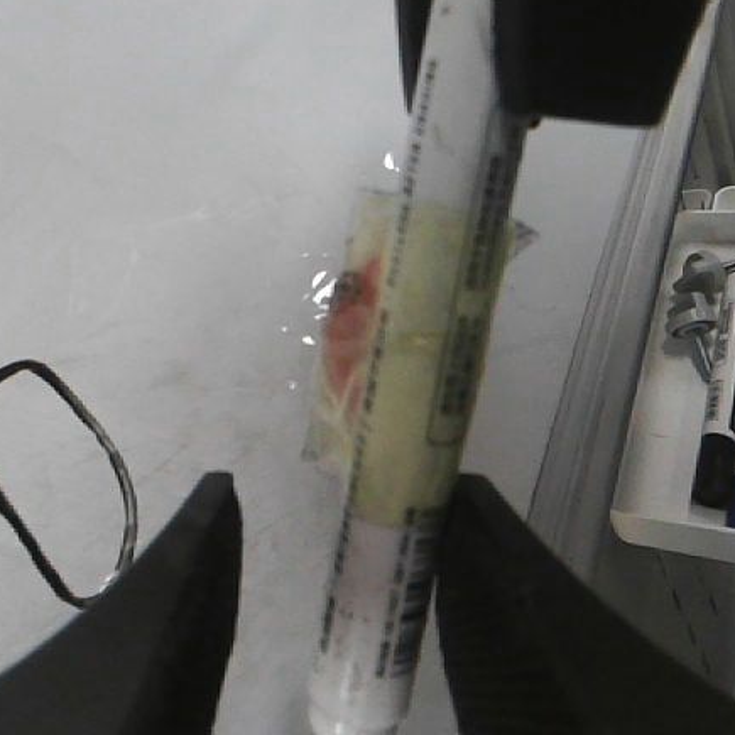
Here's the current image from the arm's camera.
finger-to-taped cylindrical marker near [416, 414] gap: 2.8cm.
